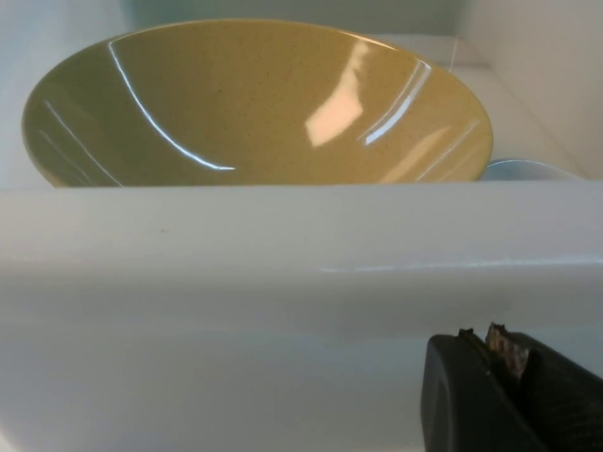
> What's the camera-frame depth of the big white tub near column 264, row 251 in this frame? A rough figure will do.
102mm
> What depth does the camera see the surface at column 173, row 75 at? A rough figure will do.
346mm
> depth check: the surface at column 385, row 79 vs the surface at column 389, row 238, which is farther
the surface at column 385, row 79
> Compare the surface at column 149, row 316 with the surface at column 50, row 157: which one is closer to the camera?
the surface at column 149, row 316
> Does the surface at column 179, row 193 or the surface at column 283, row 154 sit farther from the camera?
the surface at column 283, row 154
